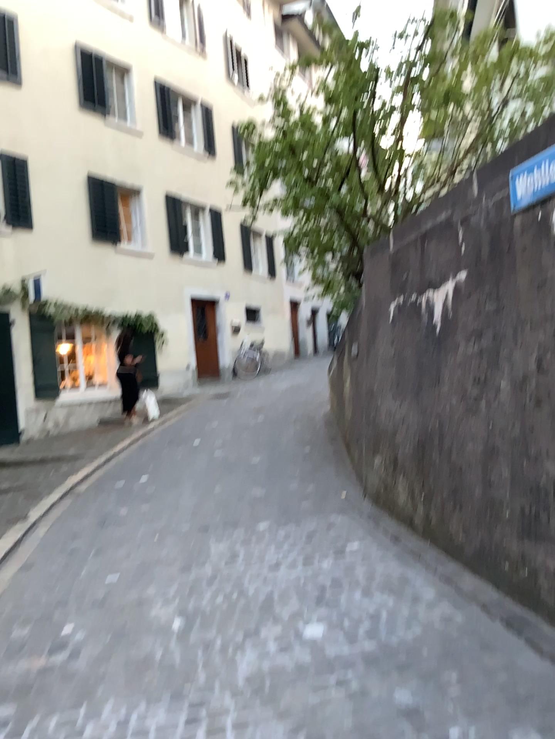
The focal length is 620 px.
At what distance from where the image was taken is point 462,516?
3531 mm

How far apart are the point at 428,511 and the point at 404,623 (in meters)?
1.00

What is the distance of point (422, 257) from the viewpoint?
4164 millimetres

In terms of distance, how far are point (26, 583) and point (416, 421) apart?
2.95 meters

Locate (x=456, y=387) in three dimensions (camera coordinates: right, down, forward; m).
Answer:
(1.07, 0.15, 3.66)

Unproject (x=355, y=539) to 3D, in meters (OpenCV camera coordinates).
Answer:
(0.57, 1.28, 4.39)

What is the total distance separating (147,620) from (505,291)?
2.66m

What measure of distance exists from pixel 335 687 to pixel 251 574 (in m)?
1.45

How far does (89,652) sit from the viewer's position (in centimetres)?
315

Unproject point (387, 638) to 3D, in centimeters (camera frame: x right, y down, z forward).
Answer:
(54, 134, 297)

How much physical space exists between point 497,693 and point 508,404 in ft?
4.41

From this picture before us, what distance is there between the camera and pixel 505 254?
3178 millimetres

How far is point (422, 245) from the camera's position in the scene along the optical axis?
13.6 feet

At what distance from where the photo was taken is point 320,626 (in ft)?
10.4

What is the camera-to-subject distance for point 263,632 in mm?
3166

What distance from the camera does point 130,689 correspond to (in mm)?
2740

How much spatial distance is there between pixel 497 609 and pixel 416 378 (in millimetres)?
1613

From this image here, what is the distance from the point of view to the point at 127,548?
189 inches
